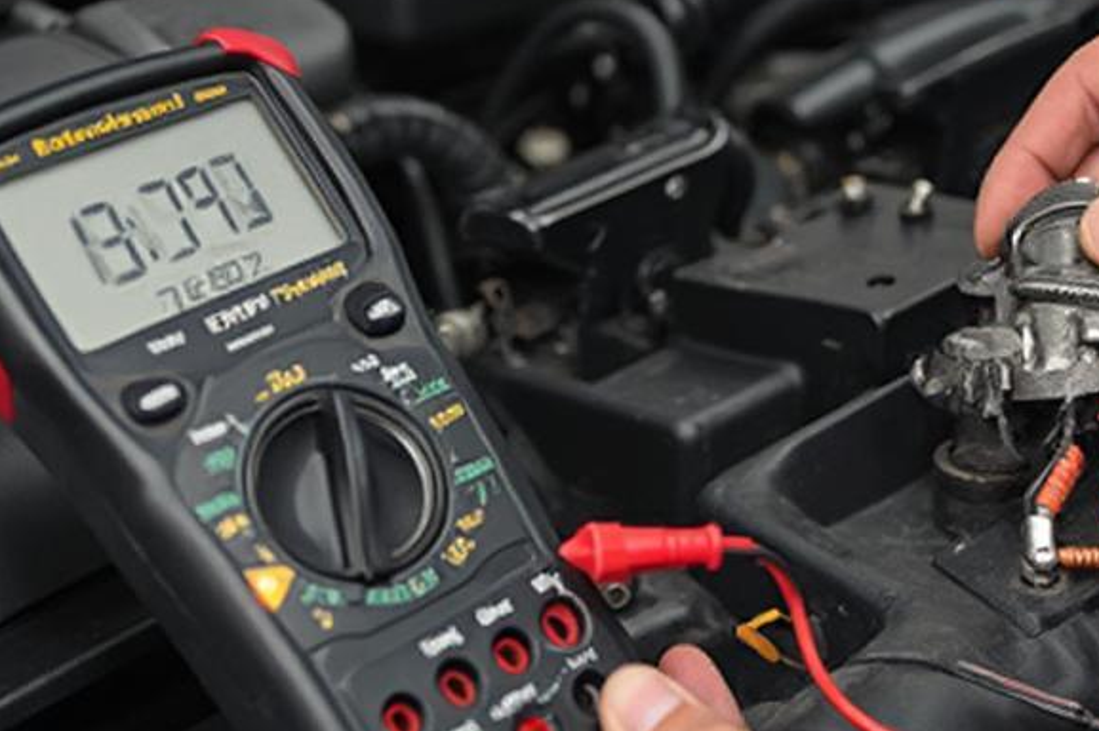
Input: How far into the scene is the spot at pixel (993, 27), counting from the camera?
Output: 106 cm
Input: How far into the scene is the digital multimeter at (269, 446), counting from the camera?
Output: 75 cm
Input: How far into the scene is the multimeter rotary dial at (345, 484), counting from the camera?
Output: 75 cm
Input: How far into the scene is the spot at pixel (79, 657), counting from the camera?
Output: 82 cm
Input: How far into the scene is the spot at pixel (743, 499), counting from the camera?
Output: 84 cm
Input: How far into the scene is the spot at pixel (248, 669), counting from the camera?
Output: 72 cm
